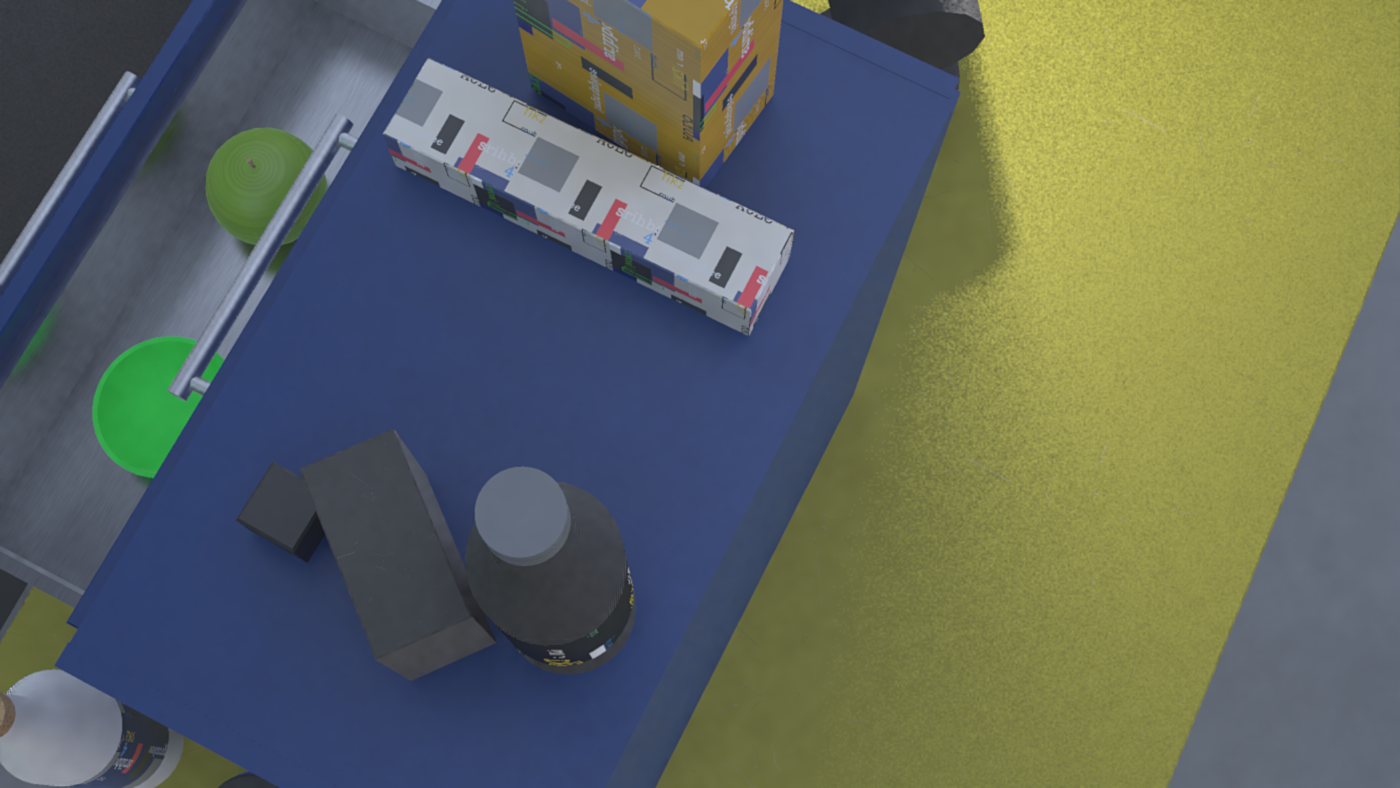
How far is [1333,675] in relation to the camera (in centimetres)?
205.9

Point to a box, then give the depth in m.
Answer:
[396, 556], 0.699 m

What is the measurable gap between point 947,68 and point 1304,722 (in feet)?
3.360

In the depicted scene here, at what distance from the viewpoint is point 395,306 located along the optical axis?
0.820m

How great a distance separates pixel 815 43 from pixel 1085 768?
0.712 metres

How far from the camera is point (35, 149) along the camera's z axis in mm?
1667

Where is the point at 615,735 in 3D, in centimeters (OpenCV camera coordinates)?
(-3.8, 15.2, 77.0)

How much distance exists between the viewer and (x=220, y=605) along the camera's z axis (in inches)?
30.86

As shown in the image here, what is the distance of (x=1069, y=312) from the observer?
1433 millimetres

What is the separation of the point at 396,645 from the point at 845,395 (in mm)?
623

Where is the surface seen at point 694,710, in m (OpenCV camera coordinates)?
(-0.004, 0.247, 1.348)

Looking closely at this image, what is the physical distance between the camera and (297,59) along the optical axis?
1.099 metres

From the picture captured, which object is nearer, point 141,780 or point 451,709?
point 451,709

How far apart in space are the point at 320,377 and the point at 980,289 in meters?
0.754

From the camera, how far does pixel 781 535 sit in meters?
1.360

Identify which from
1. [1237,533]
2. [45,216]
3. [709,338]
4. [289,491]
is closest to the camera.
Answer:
[289,491]

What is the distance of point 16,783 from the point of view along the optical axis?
2.021 meters

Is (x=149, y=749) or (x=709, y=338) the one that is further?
(x=149, y=749)

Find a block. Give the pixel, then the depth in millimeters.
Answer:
(283, 513), 764 millimeters
